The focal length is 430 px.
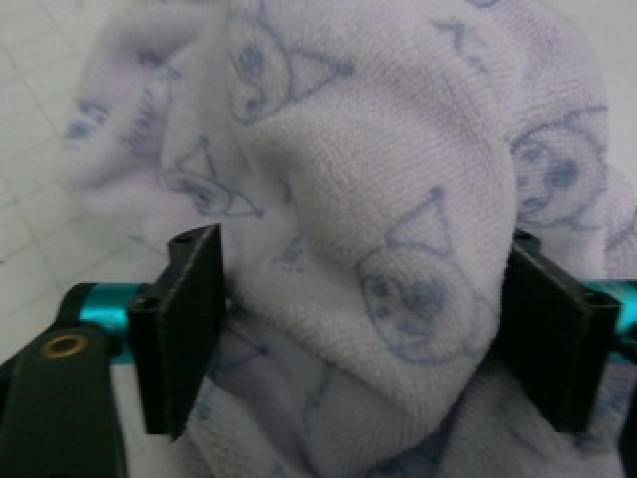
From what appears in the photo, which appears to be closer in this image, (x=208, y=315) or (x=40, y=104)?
(x=208, y=315)

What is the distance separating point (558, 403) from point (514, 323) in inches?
0.65

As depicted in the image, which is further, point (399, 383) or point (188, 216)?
point (188, 216)

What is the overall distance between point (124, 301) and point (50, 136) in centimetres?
11.1

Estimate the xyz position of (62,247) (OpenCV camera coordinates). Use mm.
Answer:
(-81, 3, 132)

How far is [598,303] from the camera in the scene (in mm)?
72

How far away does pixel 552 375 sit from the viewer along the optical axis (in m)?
0.077

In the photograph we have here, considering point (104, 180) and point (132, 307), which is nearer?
point (132, 307)

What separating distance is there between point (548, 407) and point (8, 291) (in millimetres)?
142

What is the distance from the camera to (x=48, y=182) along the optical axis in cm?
14.3

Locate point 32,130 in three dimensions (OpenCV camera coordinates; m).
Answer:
(-0.105, -0.040, 0.153)

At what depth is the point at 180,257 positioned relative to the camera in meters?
0.083

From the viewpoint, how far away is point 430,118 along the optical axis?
0.074 m

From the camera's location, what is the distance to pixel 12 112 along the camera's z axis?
15.7cm

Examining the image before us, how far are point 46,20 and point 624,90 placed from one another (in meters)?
0.251

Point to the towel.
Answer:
[379,150]

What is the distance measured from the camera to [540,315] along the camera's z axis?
3.14 inches

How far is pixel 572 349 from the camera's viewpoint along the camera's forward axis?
7.2 centimetres
